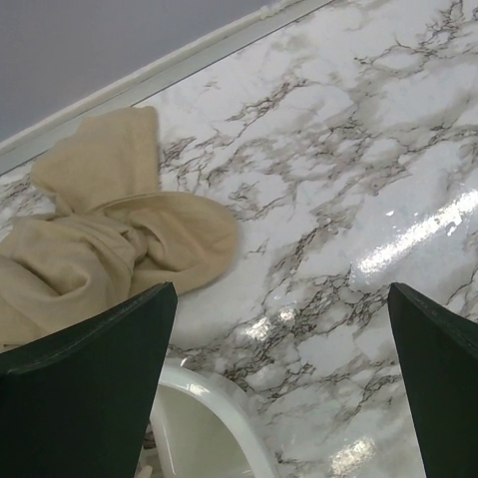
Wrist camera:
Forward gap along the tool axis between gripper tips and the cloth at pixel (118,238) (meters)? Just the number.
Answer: 0.149
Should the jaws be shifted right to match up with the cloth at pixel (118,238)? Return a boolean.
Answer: false
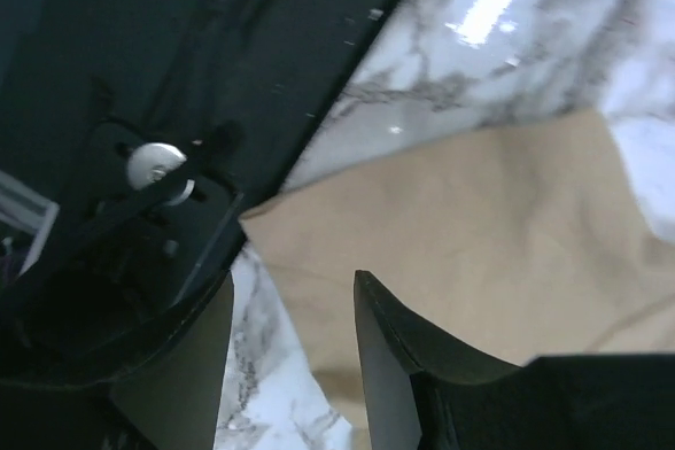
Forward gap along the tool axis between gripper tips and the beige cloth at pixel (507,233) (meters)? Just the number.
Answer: 0.050
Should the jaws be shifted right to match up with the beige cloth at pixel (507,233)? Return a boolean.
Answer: true
